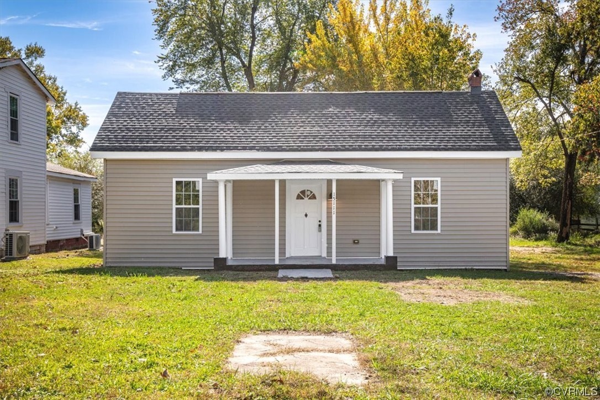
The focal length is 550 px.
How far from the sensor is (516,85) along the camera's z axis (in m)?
26.2

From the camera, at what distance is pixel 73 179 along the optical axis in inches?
929

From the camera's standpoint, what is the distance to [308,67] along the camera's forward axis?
3216 centimetres

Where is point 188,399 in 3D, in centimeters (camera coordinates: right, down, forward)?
(-92, 164, 450)

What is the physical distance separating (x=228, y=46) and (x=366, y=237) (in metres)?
23.4

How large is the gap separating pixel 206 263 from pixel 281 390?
35.3 feet

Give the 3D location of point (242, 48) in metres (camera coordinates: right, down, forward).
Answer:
(-3.76, -9.84, 35.75)

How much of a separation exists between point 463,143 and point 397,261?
12.3 feet

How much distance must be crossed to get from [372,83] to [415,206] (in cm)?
1566

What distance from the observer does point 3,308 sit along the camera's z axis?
8.15 m

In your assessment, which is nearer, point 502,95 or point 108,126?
point 108,126

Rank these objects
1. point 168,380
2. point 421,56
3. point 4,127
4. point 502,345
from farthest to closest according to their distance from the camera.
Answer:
point 421,56 → point 4,127 → point 502,345 → point 168,380

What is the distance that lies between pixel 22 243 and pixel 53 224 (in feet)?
17.4

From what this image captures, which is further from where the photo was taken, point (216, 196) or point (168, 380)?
point (216, 196)

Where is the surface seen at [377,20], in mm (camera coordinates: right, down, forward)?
(4132, -9573, 29219)

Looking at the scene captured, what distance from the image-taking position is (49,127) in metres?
33.6

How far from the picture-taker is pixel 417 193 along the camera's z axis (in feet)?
50.0

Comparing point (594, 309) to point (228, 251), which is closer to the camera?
point (594, 309)

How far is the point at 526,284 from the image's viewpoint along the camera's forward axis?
11438 millimetres

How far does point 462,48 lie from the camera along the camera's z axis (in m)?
26.0

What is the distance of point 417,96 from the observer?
17.3 m

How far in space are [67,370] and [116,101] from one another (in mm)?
12875

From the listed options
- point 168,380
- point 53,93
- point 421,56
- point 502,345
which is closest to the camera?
point 168,380
